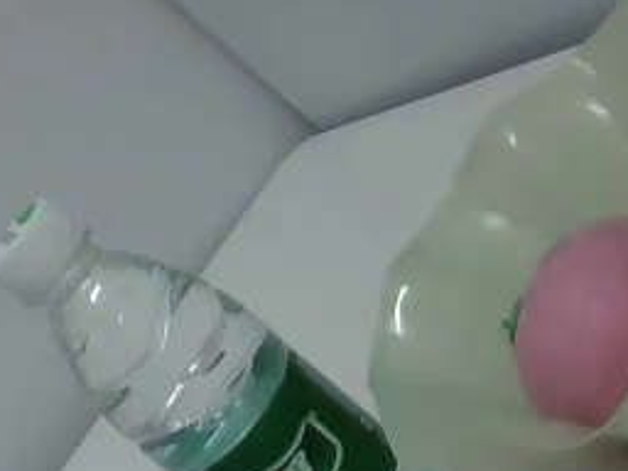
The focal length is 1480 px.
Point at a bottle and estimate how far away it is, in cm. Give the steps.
Location: (195, 381)
Endpoints: (160, 461), (268, 331)
Size in the image = √((268 - 160)² + (461 - 331)²) = 169 px
True size ≈ 5.7 cm
Distance from the camera = focal length · true size / size in the image = 1480 · 5.7 / 169 = 49.9 cm
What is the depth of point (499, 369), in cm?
50.9
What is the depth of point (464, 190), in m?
0.555
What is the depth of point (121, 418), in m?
0.494
